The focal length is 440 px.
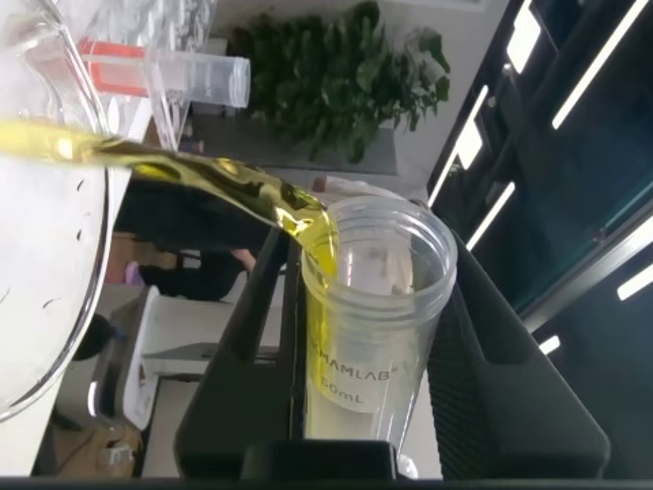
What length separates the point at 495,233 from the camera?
5217 millimetres

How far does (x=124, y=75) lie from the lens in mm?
268

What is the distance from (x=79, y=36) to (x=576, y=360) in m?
4.694

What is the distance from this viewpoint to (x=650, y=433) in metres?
3.329

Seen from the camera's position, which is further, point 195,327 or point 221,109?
point 221,109

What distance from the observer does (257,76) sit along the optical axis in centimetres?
281.4

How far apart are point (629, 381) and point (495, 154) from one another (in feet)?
9.296

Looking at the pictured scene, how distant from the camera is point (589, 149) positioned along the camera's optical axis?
3.893 meters

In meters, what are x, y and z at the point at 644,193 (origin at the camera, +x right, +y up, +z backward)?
(2.197, 0.353, -3.022)

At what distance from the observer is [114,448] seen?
2.258 metres

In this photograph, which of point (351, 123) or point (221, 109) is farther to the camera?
point (221, 109)

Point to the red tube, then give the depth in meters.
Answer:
[161, 71], 0.269 meters

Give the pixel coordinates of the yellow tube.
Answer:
(363, 327)

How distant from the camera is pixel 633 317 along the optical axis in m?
3.536

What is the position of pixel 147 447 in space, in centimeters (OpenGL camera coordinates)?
(-118.9, -134.4, -290.7)

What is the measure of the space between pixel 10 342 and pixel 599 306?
14.674 ft

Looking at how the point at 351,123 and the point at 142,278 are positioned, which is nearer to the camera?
the point at 142,278

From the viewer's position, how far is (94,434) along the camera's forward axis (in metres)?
2.072

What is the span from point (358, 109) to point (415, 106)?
0.465 m
